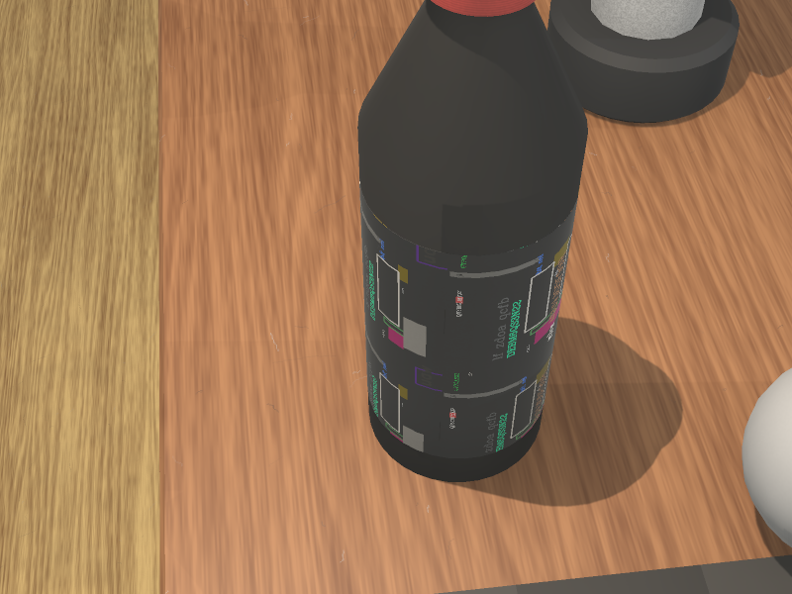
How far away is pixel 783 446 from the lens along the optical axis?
332mm

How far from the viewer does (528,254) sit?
30.4 cm

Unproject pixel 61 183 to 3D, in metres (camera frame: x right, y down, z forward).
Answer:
(-0.522, -0.177, 1.777)

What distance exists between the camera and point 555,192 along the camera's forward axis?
0.958 ft

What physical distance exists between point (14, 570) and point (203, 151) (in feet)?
3.317

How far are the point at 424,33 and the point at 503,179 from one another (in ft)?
0.133

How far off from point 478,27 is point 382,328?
10.8 cm

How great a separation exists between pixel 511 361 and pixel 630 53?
0.196 meters

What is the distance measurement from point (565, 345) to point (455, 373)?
9.6cm

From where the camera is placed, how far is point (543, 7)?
55.9 centimetres

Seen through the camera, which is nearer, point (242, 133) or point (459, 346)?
point (459, 346)

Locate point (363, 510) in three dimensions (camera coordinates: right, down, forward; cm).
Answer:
(-1.1, 7.1, 37.8)

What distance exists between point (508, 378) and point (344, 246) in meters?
0.132

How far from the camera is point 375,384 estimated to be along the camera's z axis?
1.217 ft

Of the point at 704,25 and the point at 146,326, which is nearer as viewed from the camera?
the point at 704,25

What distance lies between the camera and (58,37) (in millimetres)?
2020

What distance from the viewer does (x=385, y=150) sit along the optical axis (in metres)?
0.290

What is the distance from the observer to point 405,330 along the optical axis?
33.1cm

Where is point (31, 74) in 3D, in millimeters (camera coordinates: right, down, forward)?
(-626, -381, 1952)

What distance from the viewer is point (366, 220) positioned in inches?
12.45

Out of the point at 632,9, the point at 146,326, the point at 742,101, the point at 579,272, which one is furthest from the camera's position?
the point at 146,326

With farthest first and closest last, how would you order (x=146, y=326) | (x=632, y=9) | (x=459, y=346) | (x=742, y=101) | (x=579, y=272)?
(x=146, y=326) → (x=742, y=101) → (x=632, y=9) → (x=579, y=272) → (x=459, y=346)
